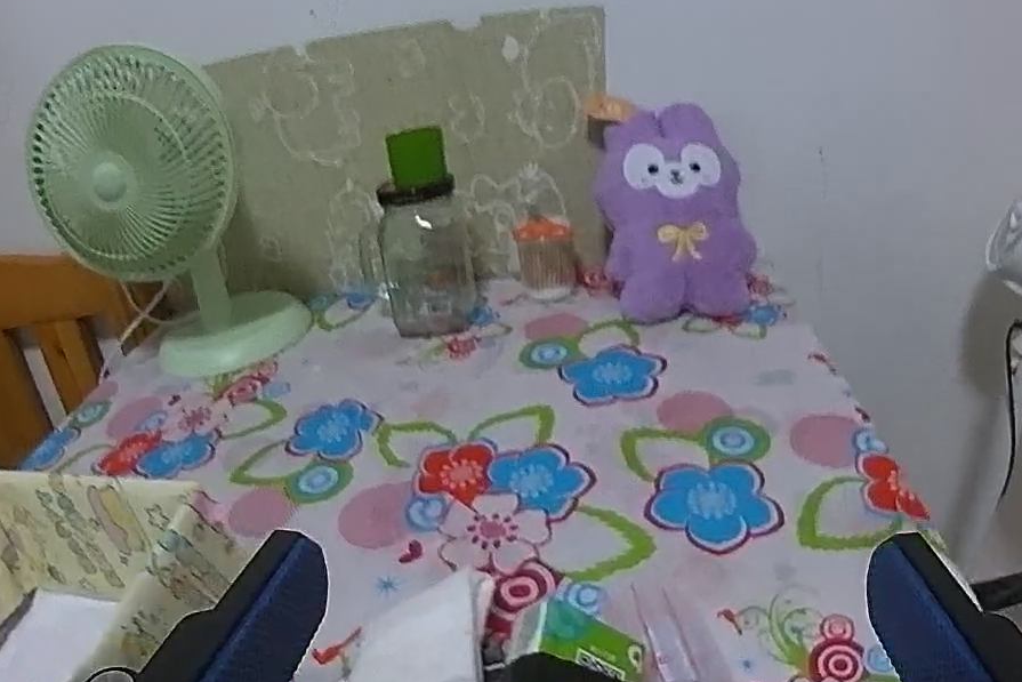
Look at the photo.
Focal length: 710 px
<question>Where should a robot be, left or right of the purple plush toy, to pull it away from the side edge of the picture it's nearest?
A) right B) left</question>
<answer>B</answer>
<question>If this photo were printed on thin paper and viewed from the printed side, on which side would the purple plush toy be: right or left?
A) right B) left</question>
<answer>A</answer>
